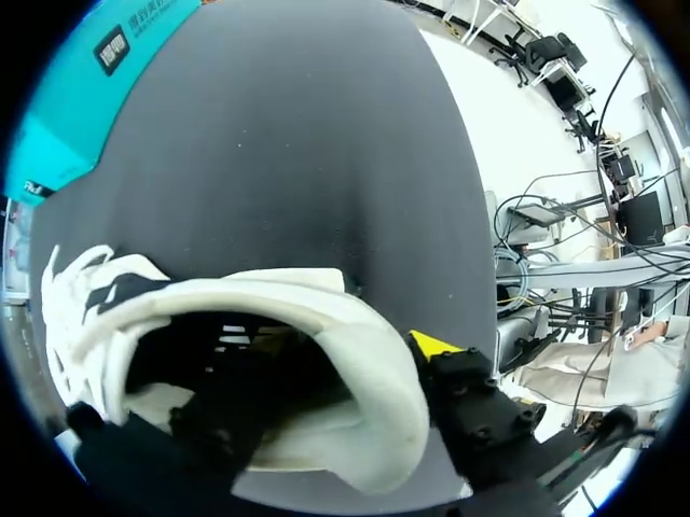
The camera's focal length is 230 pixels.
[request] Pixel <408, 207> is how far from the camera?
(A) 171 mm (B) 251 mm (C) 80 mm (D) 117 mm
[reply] A
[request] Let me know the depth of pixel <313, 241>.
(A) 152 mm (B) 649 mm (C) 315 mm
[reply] A
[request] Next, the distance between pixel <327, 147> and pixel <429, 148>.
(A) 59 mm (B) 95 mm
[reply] B
